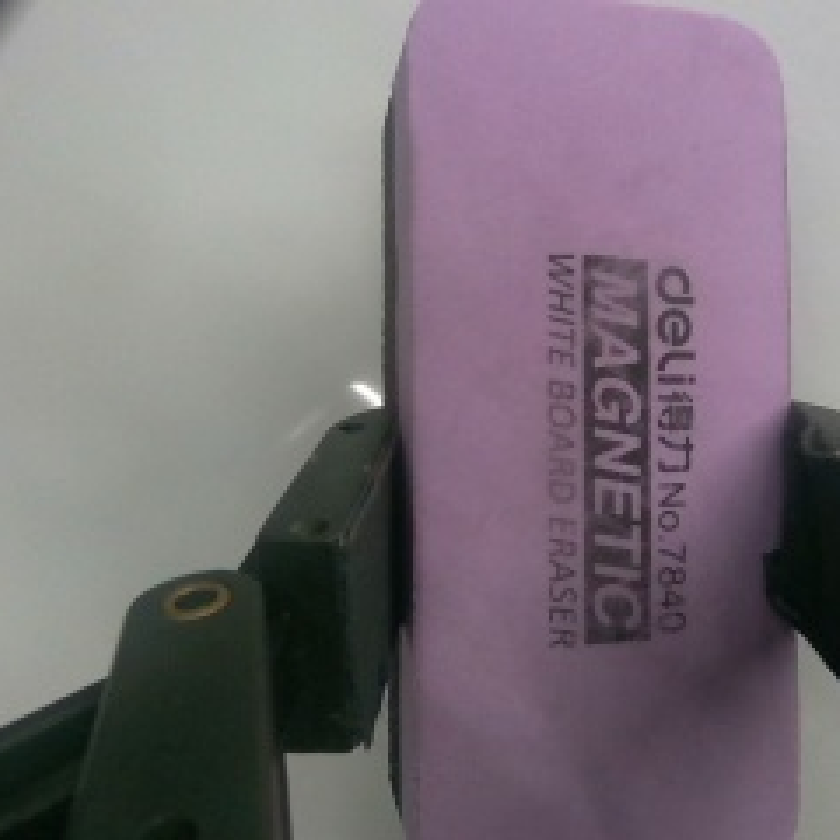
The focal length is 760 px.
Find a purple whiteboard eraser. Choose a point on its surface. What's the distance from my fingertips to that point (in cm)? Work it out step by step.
Where the fingertips would meet: pixel (587, 463), depth ~ 11.2 cm
Purple whiteboard eraser: pixel (596, 684), depth ~ 9.1 cm
Ahead = object depth - fingertip depth = 9.1 - 11.2 = -2.1 cm
Right of the fingertips ~ -0.1 cm
Down from the fingertips ~ 2.5 cm
Straight-line distance = sqrt(ahead**2 + right**2 + down**2) = sqrt((-2.1)**2 + (-0.1)**2 + 2.5**2) = 3.3 cm
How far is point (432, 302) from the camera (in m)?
0.087
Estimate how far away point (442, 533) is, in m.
0.087
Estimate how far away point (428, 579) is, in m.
0.086
